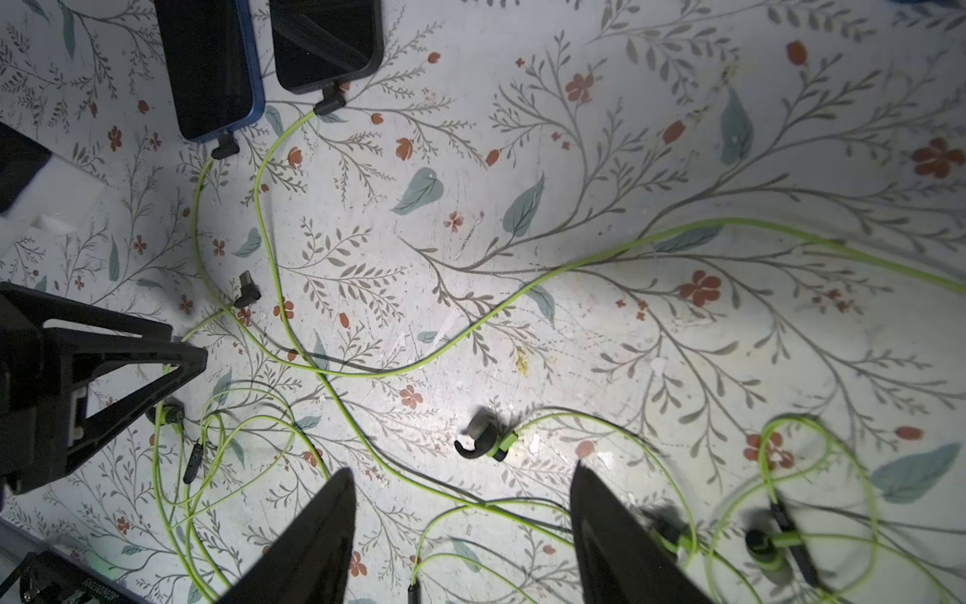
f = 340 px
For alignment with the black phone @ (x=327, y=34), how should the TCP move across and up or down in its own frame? Left 8.3 cm and up 12.7 cm
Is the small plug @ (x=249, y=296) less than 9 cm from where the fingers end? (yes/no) No
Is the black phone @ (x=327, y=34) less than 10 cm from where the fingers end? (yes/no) No
